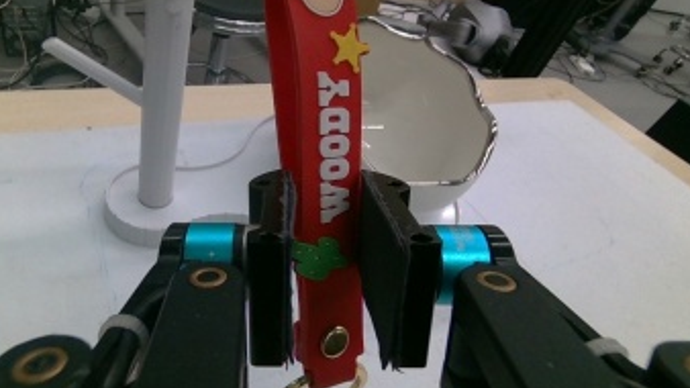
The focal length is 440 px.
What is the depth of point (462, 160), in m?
0.287
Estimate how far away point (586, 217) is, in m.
0.392
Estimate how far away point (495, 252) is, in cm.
7.9
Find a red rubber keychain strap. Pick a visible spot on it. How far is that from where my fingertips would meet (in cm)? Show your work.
Where the fingertips would meet: at (319, 217), depth ≈ 11.4 cm
Red rubber keychain strap: at (315, 47), depth ≈ 9.5 cm
Ahead = object depth - fingertip depth = 9.5 - 11.4 = -1.9 cm
Right of the fingertips ≈ -0.2 cm
Down from the fingertips ≈ -3.8 cm
Distance = sqrt(ahead^2 + right^2 + down^2) = sqrt((-1.9)^2 + (-0.2)^2 + (-3.8)^2) = 4.3 cm
